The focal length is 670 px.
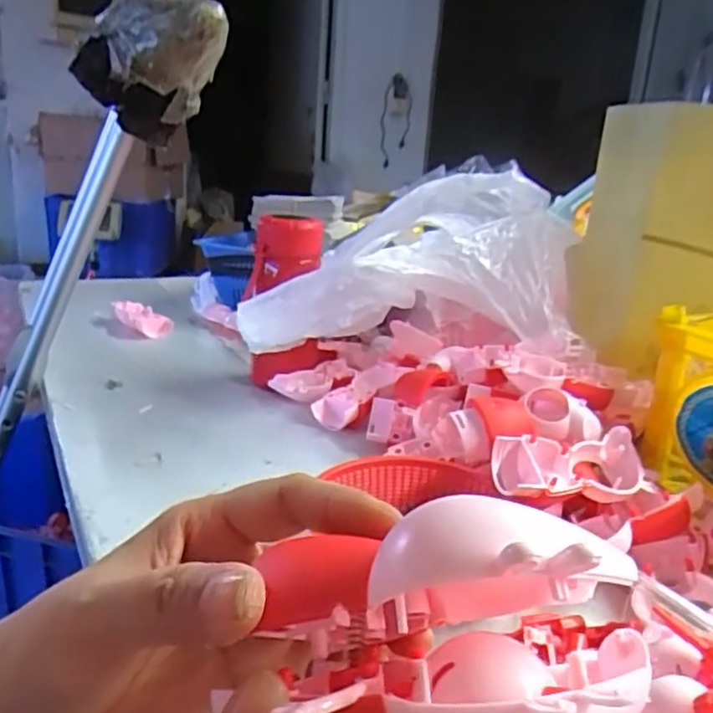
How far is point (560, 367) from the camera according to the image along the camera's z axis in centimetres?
53.9

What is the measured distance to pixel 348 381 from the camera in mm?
679

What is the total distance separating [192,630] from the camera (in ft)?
0.54

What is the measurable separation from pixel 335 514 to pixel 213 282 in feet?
2.87

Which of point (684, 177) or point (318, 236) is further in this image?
point (318, 236)

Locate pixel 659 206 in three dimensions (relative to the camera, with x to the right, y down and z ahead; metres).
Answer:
(0.261, -0.129, 0.579)

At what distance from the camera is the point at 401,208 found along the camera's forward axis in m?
0.67

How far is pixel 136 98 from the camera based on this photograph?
532mm

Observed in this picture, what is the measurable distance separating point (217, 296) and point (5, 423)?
0.42 metres

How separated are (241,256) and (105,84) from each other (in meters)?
0.44

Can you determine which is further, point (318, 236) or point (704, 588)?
point (318, 236)

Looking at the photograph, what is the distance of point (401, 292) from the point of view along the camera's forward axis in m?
0.62

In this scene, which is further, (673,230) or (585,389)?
(673,230)

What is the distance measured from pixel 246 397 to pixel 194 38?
34.1 cm

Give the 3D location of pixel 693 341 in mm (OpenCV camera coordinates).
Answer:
(249, -11, 497)

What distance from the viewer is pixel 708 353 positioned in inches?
19.56

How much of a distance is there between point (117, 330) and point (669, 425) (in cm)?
69.3

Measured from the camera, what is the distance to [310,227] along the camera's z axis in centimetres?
68.6

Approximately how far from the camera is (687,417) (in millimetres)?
502

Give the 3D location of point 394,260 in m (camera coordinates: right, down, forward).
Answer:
(0.033, -0.083, 0.582)

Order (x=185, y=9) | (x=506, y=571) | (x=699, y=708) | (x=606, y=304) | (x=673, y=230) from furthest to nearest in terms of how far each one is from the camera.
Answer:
(x=606, y=304), (x=673, y=230), (x=185, y=9), (x=699, y=708), (x=506, y=571)

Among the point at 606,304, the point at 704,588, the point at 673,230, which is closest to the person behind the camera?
the point at 704,588
